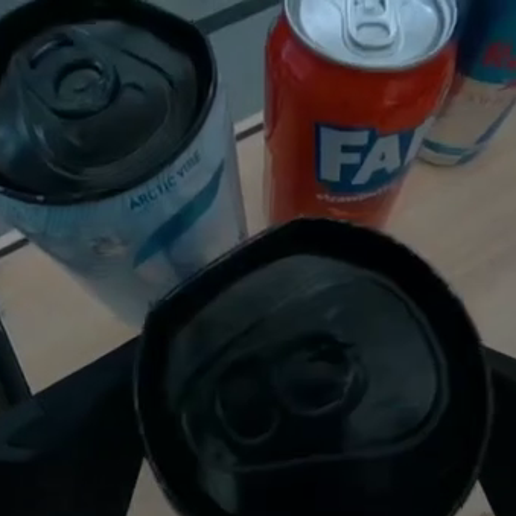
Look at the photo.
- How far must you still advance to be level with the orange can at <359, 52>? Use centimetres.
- Along the tool axis, the orange can at <359, 52> sits beyond the tool tip by 6.6 cm.
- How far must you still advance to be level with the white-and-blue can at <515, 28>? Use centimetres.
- Along the tool axis, the white-and-blue can at <515, 28> sits beyond the tool tip by 11.6 cm.
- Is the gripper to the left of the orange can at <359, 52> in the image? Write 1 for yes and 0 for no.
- 1
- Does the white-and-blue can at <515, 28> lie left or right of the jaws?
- The white-and-blue can at <515, 28> lies to the gripper's right.
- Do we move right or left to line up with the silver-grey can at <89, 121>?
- Compared with the jaws, the silver-grey can at <89, 121> is off to the left.
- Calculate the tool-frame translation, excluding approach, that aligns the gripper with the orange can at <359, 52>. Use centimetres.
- The in-plane displacement from the gripper axis to the orange can at <359, 52> amounts to 1.7 cm to the right and 6.9 cm up.
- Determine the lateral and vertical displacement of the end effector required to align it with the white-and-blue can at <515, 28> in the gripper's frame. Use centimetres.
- Aligning the claw with the white-and-blue can at <515, 28> in the gripper's own frame takes 8.5 cm to the right and 8.2 cm up.
